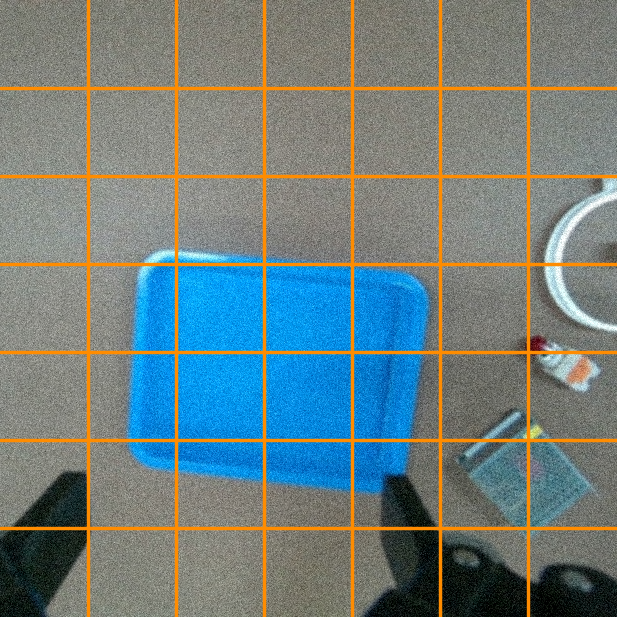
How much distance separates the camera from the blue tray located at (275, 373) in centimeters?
Somewhere near 61.0 centimeters.
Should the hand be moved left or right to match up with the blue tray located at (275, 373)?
Right for the blue tray located at (275, 373).
